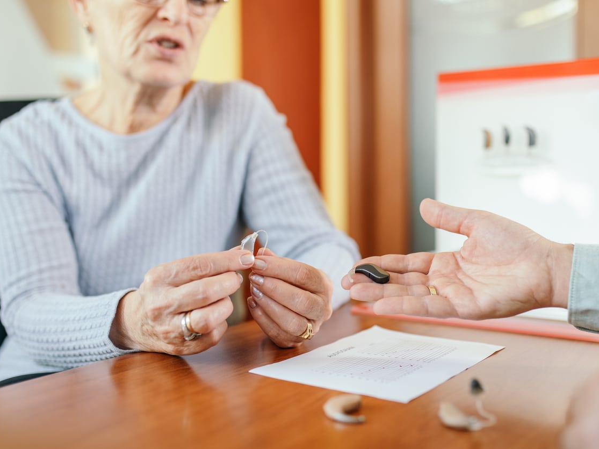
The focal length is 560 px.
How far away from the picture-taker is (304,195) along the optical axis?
133cm

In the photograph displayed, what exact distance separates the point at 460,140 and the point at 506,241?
0.42 m

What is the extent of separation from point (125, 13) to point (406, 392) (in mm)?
944

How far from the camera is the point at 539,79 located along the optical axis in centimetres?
103

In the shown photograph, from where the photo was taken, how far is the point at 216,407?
2.00 feet

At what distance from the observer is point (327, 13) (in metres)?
2.41

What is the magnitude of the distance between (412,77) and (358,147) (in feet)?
1.16

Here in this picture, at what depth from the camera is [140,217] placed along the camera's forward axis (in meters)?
1.27

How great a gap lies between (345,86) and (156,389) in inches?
74.5

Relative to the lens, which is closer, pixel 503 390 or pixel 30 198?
pixel 503 390

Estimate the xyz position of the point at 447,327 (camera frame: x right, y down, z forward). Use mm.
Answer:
(252, 176, 959)

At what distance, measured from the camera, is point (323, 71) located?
2.46 m

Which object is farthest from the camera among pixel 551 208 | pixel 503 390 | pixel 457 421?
pixel 551 208

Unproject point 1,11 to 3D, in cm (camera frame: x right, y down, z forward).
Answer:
(-97, -69, 185)

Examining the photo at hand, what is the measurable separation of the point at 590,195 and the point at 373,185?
1.40 meters

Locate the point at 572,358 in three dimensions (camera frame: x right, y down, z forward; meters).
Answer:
(0.38, 0.19, 0.78)

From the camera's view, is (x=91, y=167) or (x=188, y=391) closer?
(x=188, y=391)

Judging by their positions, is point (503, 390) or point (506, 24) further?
point (506, 24)

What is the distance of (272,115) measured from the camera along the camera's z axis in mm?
1440

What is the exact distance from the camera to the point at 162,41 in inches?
47.1

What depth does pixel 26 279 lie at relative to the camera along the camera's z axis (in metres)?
1.03

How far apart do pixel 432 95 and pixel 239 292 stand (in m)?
1.26

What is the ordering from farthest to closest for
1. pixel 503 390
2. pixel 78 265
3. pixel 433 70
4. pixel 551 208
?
pixel 433 70
pixel 78 265
pixel 551 208
pixel 503 390
